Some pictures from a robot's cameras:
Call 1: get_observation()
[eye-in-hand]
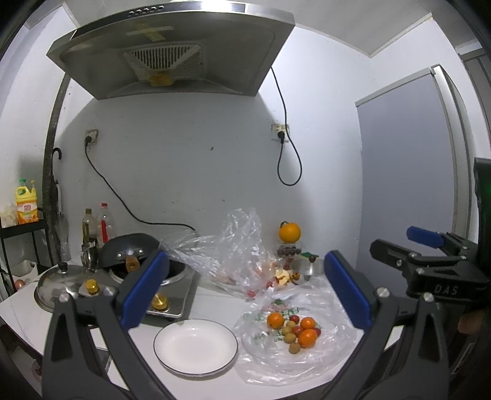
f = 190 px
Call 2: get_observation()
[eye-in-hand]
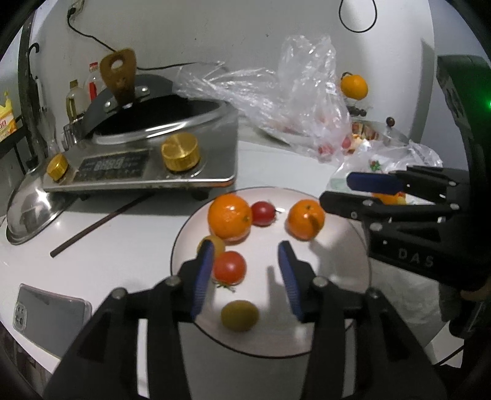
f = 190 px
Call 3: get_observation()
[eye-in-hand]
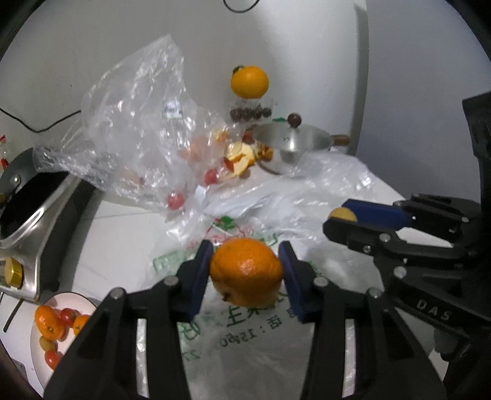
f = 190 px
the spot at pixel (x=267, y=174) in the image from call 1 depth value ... 34.9 inches
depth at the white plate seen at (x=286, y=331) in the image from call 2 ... 4.5 inches
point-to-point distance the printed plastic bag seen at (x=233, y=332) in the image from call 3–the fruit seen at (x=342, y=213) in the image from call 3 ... 5.8 inches
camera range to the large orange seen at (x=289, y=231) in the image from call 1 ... 30.6 inches
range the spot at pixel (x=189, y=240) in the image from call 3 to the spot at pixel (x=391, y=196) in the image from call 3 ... 14.8 inches
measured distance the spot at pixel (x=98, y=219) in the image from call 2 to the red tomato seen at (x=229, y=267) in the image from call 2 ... 8.4 inches
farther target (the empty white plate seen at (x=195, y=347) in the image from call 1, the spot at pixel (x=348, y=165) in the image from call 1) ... The spot at pixel (x=348, y=165) in the image from call 1
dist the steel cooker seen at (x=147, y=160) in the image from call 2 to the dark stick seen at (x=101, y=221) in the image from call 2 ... 4.6 inches
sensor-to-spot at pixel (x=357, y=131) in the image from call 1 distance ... 38.9 inches
